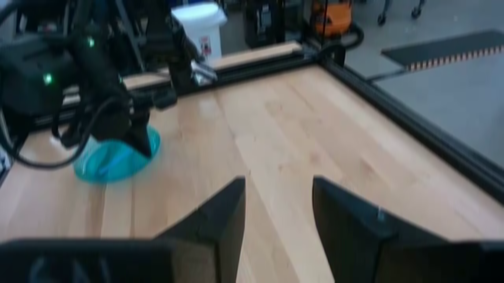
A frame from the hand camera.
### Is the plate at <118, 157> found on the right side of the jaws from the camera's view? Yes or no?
No

